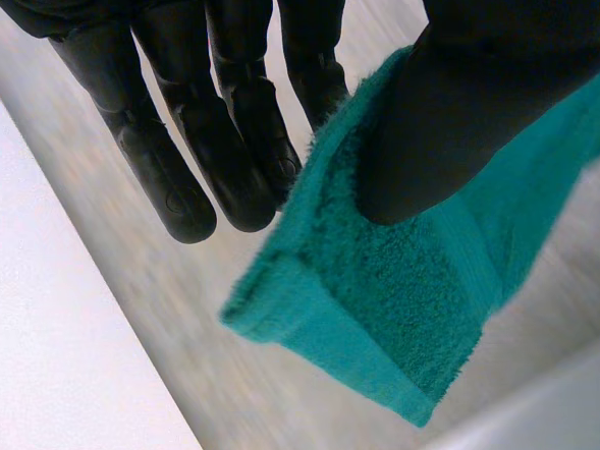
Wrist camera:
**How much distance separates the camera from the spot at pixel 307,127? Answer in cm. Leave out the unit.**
59.7

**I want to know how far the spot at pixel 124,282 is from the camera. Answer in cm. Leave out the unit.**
59.7

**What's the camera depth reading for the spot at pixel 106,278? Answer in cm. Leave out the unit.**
59.7

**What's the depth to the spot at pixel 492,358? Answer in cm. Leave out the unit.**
55.2

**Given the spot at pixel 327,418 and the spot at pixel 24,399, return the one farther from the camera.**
spot at pixel 327,418

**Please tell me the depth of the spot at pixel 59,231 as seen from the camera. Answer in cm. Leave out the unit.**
58.5

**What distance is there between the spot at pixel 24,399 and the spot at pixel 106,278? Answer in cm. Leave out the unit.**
19.0

